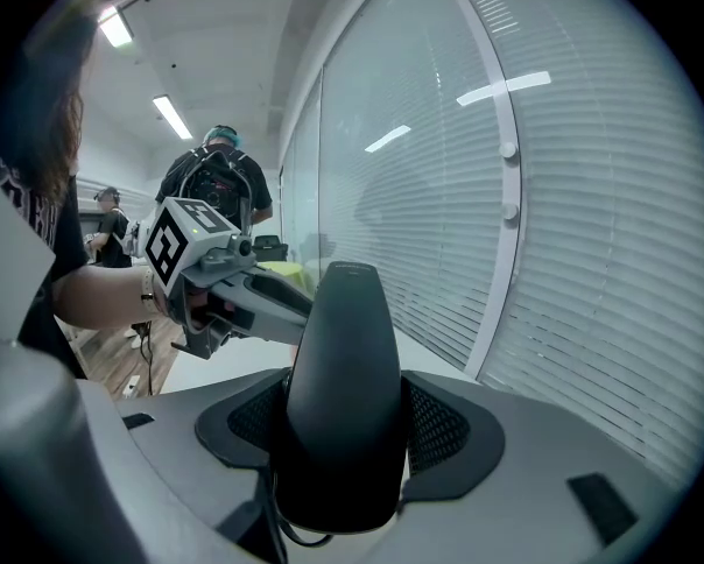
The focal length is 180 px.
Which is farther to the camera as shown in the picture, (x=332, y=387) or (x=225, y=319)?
(x=225, y=319)

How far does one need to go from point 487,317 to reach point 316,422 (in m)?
0.360

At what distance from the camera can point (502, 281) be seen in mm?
266

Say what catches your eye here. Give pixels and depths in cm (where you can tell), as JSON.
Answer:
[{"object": "backpack", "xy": [216, 175]}, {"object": "telephone", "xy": [343, 380], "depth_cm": 9.0}]

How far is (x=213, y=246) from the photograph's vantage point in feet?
0.430

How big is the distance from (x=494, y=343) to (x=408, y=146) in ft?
1.752

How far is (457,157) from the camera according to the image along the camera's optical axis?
1.002 feet

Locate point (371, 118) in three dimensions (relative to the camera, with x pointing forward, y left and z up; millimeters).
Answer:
(516, -77, 613)

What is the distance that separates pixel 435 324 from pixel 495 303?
17.6cm

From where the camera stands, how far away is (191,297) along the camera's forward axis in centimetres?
11.5

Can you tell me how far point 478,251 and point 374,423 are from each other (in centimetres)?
36.9

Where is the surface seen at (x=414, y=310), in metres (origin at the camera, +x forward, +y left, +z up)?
(0.497, -0.182, -0.083)

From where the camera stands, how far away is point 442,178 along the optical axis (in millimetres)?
352

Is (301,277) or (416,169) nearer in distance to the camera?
(416,169)

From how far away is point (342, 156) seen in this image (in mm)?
743

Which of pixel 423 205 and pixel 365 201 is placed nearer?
pixel 423 205

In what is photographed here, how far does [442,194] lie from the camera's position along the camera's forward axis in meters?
0.362

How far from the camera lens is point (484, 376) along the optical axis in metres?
0.303
